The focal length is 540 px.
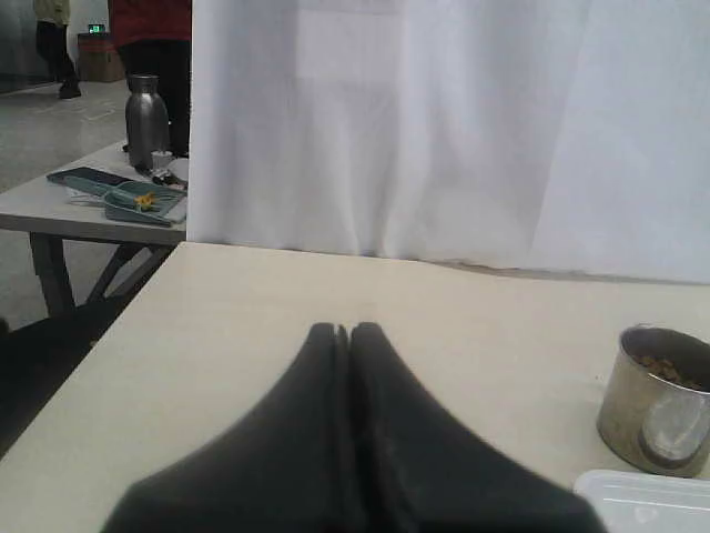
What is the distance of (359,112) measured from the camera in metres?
0.636

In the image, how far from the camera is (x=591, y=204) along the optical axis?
2.174 feet

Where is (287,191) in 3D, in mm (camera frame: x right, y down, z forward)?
(-81, -63, 681)

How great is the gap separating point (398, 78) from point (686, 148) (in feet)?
1.101

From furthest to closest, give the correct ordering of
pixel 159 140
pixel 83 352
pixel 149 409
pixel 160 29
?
pixel 160 29
pixel 159 140
pixel 83 352
pixel 149 409

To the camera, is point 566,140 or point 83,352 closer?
point 83,352

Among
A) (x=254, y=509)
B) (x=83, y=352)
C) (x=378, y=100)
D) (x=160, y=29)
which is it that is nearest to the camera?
(x=254, y=509)

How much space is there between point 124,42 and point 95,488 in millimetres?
1233

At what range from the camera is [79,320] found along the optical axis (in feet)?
2.022

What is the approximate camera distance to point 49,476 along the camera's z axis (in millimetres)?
361

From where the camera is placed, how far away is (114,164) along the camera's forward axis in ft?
3.382

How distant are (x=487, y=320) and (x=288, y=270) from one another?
0.240 m

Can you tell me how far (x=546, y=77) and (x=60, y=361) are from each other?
575mm

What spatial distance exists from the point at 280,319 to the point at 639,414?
1.075 ft

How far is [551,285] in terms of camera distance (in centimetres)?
67.8

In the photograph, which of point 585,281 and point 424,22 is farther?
point 585,281

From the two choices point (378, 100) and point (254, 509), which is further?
point (378, 100)

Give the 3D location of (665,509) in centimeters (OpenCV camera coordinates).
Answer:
(21.0, 17.9, 36.9)

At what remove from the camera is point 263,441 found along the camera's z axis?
0.070 m

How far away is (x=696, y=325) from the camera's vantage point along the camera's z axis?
610mm

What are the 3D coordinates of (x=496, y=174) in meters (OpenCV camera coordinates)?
(0.172, -0.080, 0.655)

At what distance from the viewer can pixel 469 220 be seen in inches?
26.85

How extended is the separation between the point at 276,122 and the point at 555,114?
0.320 m
